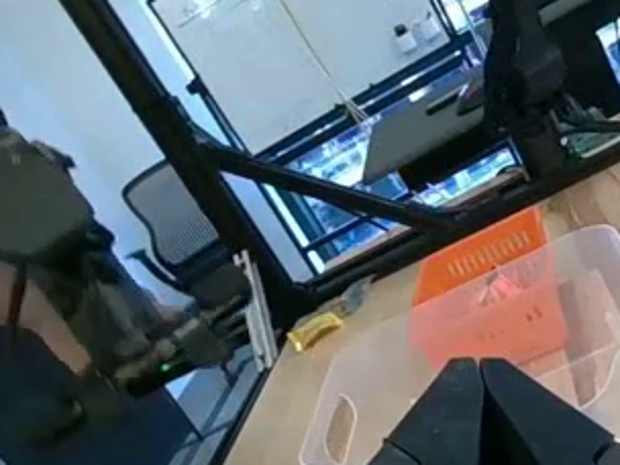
- how far the spot at pixel (45, 109) from the spot at pixel (455, 182)
Give it in feet. Roughly is fine.
- 9 ft or so.
- What distance separates the spot at pixel (54, 45) from the camera? Give it in feet. Roughly is fine.
- 11 ft from the camera.
- Between the spot at pixel (455, 182) and the spot at pixel (127, 180), which is nearer the lens?
- The spot at pixel (455, 182), by the look of it.
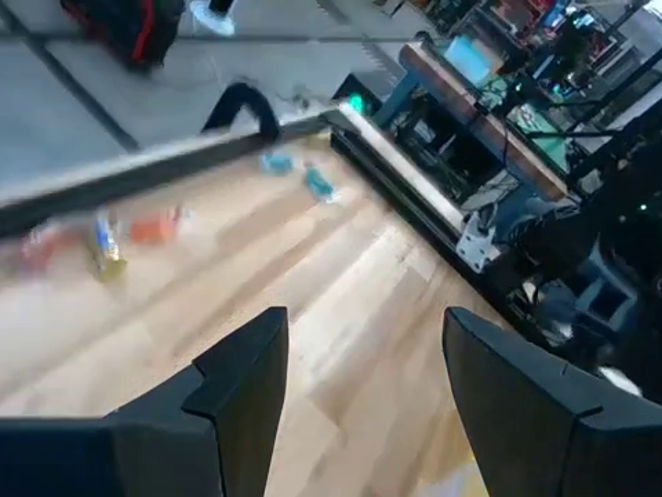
- how far the spot at pixel (18, 118) from the spot at pixel (109, 291)
Give it in feet. Roughly is fine.
- 5 ft or so.
- What distance separates the spot at pixel (618, 176) from the camera? Give it in feet. Roughly is fine.
- 2 ft from the camera.
- Between the spot at pixel (352, 130) and the spot at pixel (236, 294), which is nearer the lens?
- The spot at pixel (236, 294), by the look of it.
